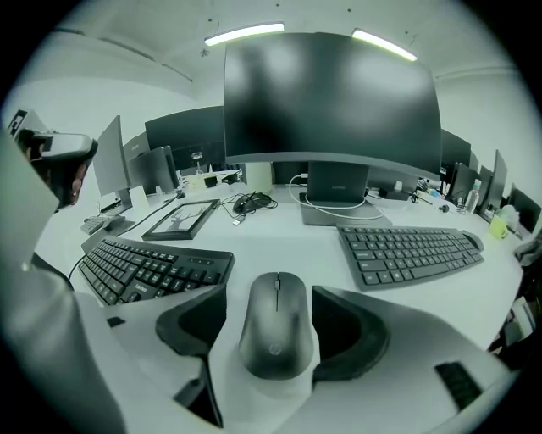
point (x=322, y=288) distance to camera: 0.073 metres
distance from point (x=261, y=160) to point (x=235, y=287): 0.227 metres
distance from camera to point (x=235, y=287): 0.147 metres
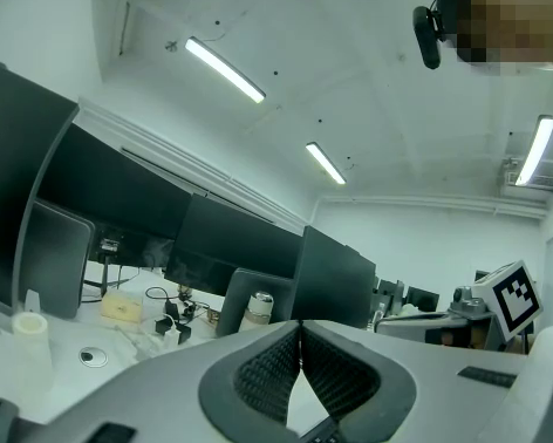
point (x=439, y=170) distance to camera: 2.515 metres
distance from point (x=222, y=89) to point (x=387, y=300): 3.832 metres
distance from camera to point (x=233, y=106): 3.005 metres
